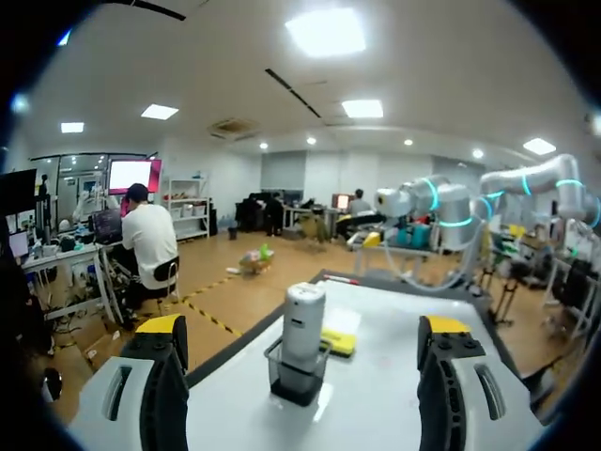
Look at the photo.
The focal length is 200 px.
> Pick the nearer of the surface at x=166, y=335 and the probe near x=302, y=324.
The surface at x=166, y=335.
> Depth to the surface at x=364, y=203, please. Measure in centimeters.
386.9 cm.
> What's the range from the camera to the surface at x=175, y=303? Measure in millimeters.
1672 mm.
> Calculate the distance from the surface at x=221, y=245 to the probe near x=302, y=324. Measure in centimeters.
415.6 cm.
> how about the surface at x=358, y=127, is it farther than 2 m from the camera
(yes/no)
Yes.
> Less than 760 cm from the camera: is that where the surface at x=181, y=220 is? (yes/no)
Yes.
